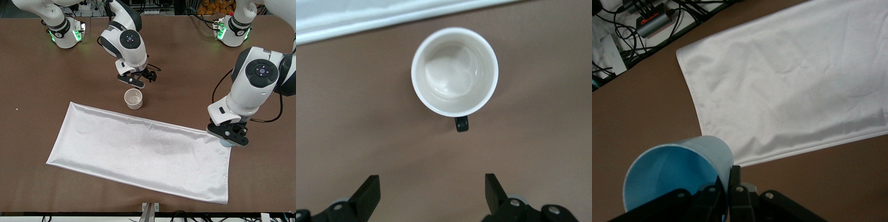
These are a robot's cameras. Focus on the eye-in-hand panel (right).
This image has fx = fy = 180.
Need to know if the spot at x=767, y=152 is further from the camera than the bright blue plastic cup at x=677, y=178.
[A] No [B] Yes
B
From this vantage point, how far off is the spot at x=593, y=106?
[A] 15.1 cm [B] 97.4 cm [C] 52.3 cm [D] 28.1 cm
C
Distance of the spot at x=827, y=213 from the lens?
[A] 164.7 cm [B] 84.6 cm [C] 43.4 cm
C
how far away is the spot at x=696, y=83 from the camera in this shot
[A] 78.1 cm [B] 47.1 cm [C] 129.5 cm [D] 214.7 cm
B
Measure how far the spot at x=622, y=27 and the bright blue plastic cup at x=677, y=178 are from each other.
[A] 53.1 cm [B] 28.2 cm
A
